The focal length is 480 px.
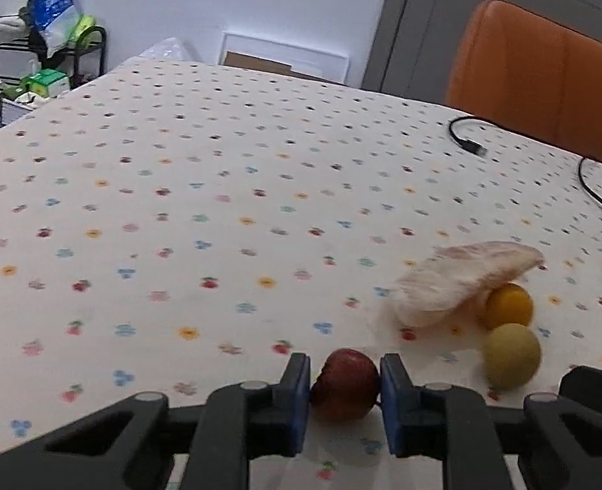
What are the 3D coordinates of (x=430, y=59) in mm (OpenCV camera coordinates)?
(444, -653, 1555)

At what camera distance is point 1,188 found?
23.1 centimetres

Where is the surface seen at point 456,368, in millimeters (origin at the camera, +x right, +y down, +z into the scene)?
(64, 52, 188)

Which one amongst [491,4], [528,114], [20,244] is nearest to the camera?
[20,244]

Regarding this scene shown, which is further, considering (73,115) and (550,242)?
(73,115)

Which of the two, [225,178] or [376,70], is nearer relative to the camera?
[225,178]

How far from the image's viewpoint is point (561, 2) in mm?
1366

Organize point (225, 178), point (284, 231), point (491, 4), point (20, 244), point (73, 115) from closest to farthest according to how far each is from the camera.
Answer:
point (20, 244) < point (284, 231) < point (225, 178) < point (73, 115) < point (491, 4)

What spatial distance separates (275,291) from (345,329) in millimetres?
35

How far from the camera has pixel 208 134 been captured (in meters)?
0.334

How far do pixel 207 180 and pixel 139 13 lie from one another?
63.89 inches

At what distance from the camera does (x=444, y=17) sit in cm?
146.9

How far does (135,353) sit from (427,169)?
0.859ft

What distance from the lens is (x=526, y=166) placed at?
16.63 inches

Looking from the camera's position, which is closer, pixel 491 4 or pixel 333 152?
pixel 333 152

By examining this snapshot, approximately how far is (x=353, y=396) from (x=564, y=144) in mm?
682

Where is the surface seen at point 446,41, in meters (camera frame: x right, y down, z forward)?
(0.492, -0.712, 1.514)

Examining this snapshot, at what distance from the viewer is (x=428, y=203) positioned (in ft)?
1.012

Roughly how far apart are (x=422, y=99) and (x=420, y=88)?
0.044 metres

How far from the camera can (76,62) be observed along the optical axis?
58.98 inches

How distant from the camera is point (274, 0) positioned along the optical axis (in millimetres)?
1517

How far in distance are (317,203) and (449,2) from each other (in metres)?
1.493

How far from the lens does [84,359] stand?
0.157 meters
